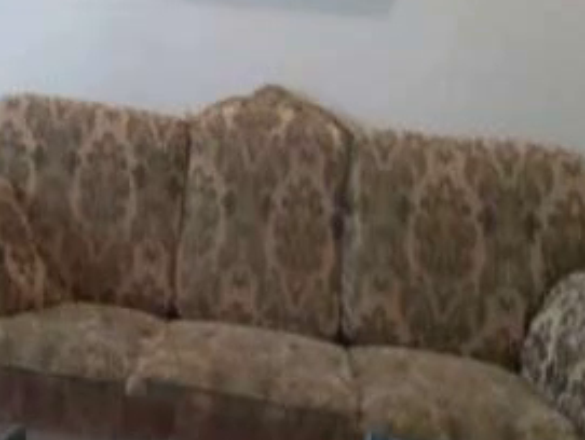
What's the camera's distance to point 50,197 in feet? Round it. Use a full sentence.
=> The camera is separated from point 50,197 by 8 ft.
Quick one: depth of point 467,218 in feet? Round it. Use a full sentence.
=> The distance between the lens and point 467,218 is 8 ft.
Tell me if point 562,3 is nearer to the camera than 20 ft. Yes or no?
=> yes
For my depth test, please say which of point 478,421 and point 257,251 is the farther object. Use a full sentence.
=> Looking at point 478,421 and point 257,251, the one further back is point 257,251.
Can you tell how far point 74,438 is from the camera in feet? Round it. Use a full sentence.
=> Point 74,438 sits 4 ft from the camera.
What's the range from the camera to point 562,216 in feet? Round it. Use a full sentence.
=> By my estimate, point 562,216 is 8 ft from the camera.
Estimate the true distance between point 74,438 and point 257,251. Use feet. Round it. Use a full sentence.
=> Point 74,438 and point 257,251 sit about 4 ft from each other.
